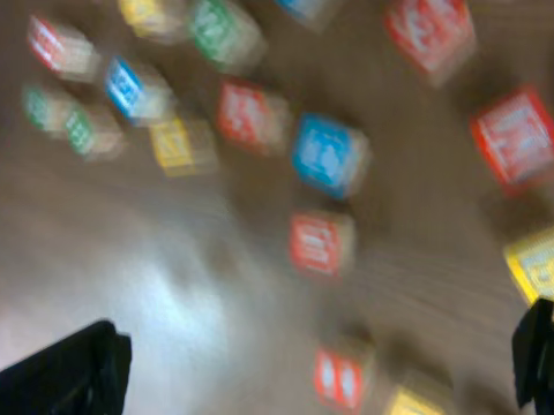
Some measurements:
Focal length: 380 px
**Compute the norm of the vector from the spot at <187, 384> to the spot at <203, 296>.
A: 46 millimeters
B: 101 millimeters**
B

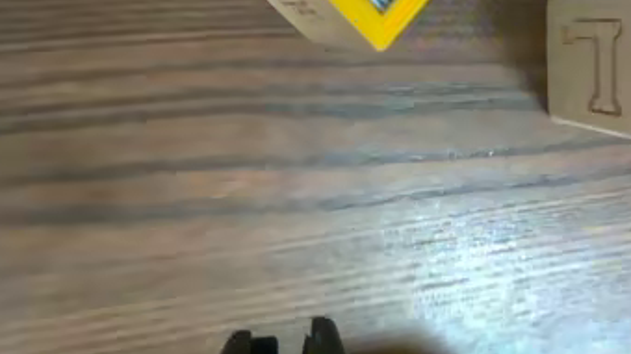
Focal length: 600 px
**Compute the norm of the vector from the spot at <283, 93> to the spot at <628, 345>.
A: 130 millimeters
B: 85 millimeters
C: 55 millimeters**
A

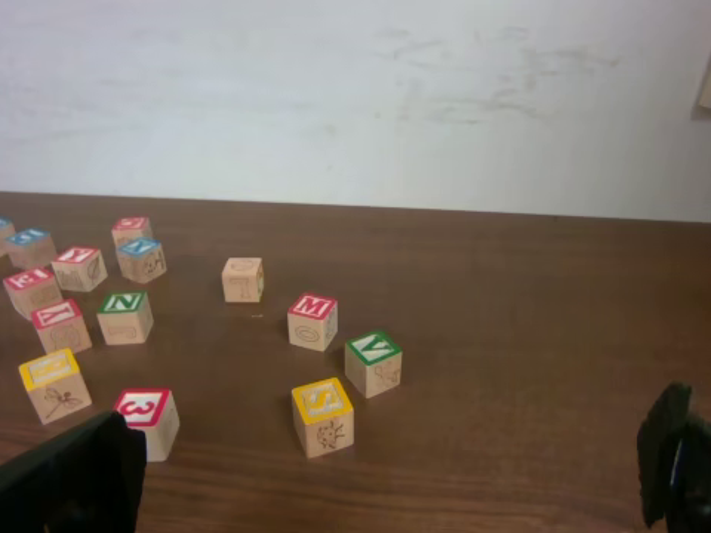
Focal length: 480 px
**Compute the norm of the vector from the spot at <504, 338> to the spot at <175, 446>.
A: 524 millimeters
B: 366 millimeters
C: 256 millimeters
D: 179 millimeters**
C

